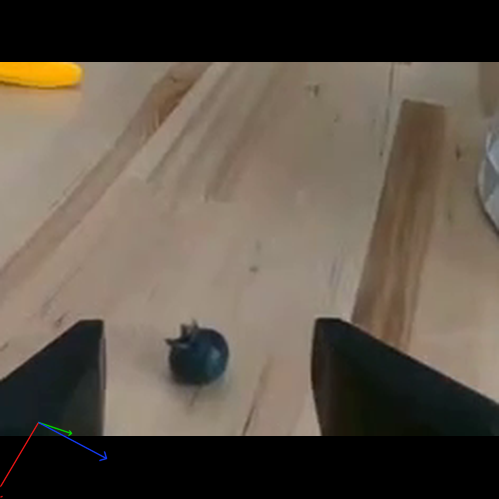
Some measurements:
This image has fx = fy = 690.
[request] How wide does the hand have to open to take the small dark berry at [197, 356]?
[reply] 0.014m
